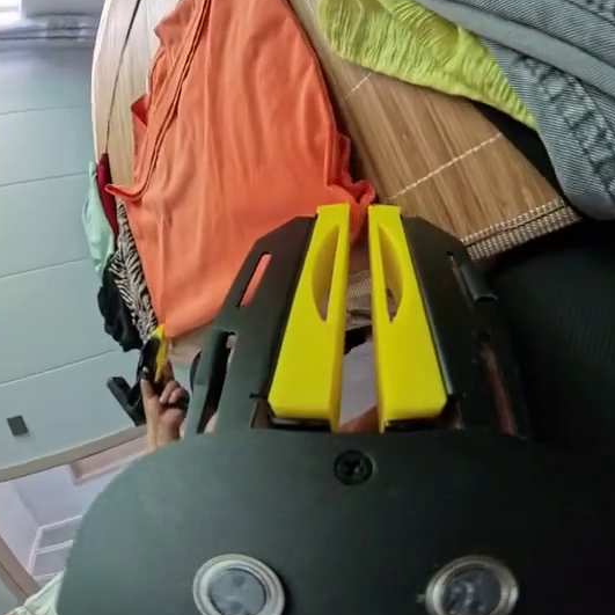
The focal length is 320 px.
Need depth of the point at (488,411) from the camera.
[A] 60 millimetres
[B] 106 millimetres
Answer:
A
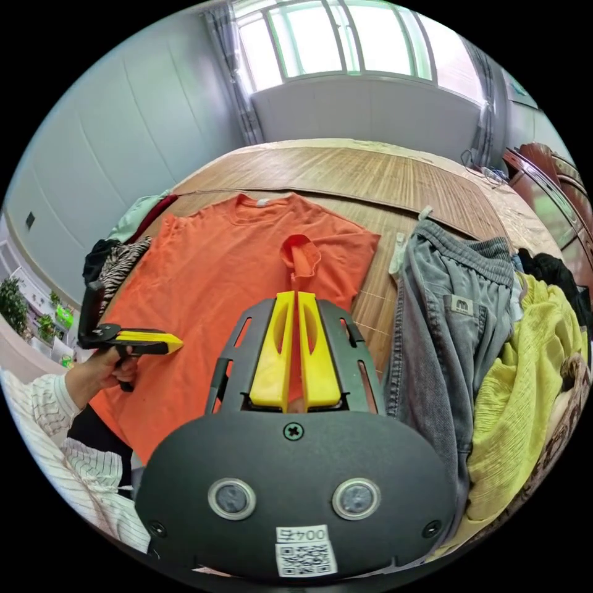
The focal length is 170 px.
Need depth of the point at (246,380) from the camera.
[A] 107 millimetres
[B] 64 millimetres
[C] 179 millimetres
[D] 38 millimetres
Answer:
B
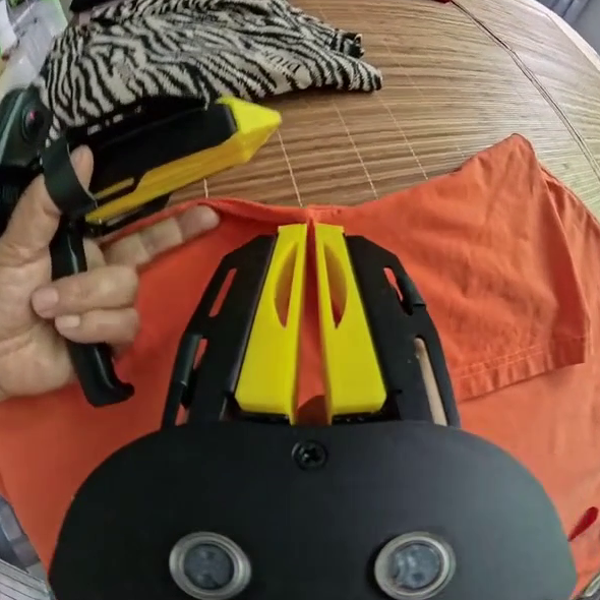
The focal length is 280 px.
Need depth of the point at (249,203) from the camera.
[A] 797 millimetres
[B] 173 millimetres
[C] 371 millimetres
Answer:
B
